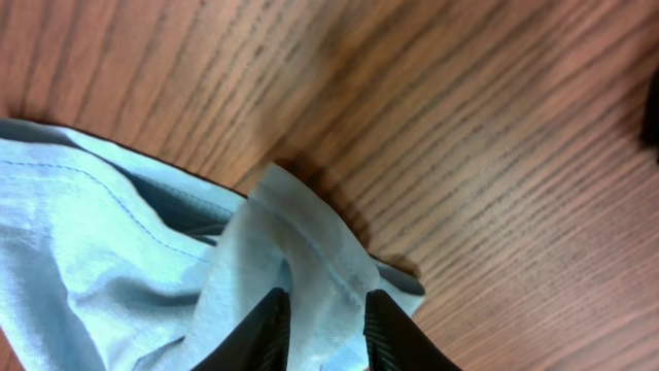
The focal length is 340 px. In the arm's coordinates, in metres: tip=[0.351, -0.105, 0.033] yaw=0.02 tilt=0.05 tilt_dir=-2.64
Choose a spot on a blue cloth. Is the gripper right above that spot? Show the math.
Blue cloth: pixel (145, 257)
Spot straight below the gripper: (331, 236)
Gap right in the picture ≈ -0.076 m
Gap up in the picture ≈ -0.015 m
Picture right, in the arm's axes = (cos(yaw), sin(yaw)) = (cos(0.02), sin(0.02)) = (1.000, 0.020)
Picture up, in the arm's axes = (-sin(yaw), cos(yaw)) = (-0.020, 1.000)
Move = gap right * picture right + gap up * picture up = -0.076 * (1.000, 0.020) + (-0.015) * (-0.020, 1.000) = (-0.076, -0.017) m
Target = tip + move = (0.351, -0.105) + (-0.076, -0.017) = (0.275, -0.122) m
Length of the move = sqrt((-0.076)^2 + (-0.017)^2) = 0.078 m
Lined up (within 0.02 m)? 0.078 >= 0.02, so no
